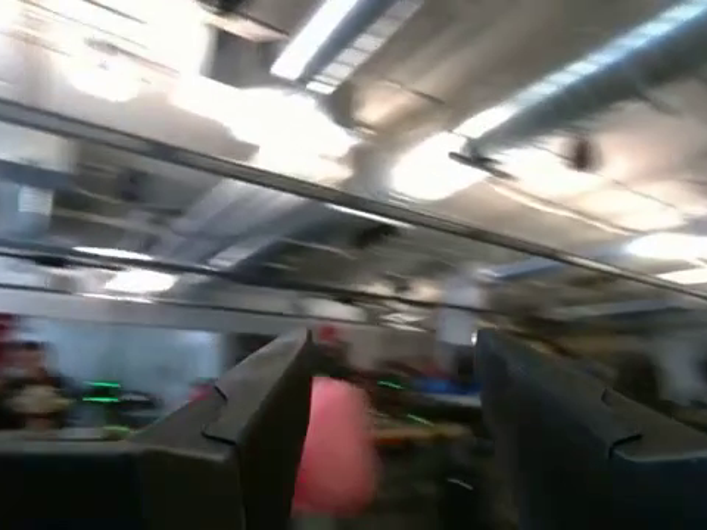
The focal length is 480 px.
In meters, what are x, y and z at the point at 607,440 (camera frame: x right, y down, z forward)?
(0.032, 0.022, 0.060)

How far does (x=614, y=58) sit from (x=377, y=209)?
78.45 inches

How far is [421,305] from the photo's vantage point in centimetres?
568.9

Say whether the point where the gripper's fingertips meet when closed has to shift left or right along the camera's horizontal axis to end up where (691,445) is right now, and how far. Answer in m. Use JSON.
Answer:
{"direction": "right", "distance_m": 0.030}

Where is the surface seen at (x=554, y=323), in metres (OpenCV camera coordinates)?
(2.350, 0.680, 5.536)

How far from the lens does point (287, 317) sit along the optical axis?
216.30 inches

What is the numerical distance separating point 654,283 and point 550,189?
2470 mm

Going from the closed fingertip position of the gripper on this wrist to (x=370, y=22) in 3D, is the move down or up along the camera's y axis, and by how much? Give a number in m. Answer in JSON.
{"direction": "up", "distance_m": 1.273}

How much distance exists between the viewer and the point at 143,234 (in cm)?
506.7

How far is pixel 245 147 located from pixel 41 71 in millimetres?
1325

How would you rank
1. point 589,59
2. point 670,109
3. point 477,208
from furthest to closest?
point 477,208 > point 670,109 > point 589,59

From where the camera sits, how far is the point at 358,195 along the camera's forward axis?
4024 mm

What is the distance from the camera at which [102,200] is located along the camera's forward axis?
4492mm

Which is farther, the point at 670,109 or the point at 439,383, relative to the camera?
the point at 439,383

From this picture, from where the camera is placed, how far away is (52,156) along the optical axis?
3.94m

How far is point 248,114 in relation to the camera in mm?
3234

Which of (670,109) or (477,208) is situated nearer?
(670,109)

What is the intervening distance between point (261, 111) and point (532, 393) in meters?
3.35

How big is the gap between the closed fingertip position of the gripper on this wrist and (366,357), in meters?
5.29

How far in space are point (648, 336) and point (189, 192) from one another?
204.40 inches

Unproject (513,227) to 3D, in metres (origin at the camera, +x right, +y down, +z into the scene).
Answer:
(1.597, -0.375, 4.753)

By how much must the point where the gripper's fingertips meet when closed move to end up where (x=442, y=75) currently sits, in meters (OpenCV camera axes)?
(0.537, -1.183, 2.819)

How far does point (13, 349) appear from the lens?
3.25m

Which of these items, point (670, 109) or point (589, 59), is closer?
point (589, 59)

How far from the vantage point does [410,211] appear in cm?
421.6

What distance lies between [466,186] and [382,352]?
2227 mm

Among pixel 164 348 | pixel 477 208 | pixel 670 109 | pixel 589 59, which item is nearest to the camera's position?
pixel 589 59
